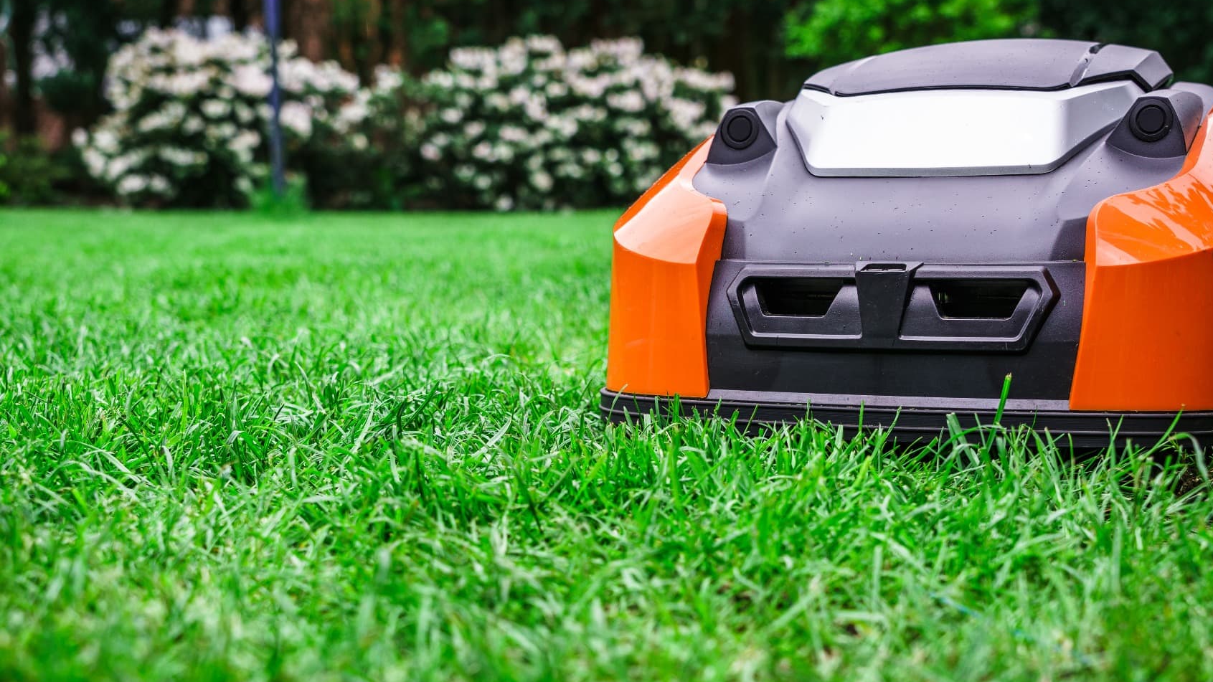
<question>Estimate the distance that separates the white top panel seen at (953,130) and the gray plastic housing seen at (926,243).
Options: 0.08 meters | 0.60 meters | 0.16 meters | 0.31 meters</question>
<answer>0.08 meters</answer>
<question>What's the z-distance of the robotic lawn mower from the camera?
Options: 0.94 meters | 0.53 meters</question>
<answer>0.94 meters</answer>
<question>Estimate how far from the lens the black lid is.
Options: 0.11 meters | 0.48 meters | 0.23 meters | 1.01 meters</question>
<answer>1.01 meters</answer>
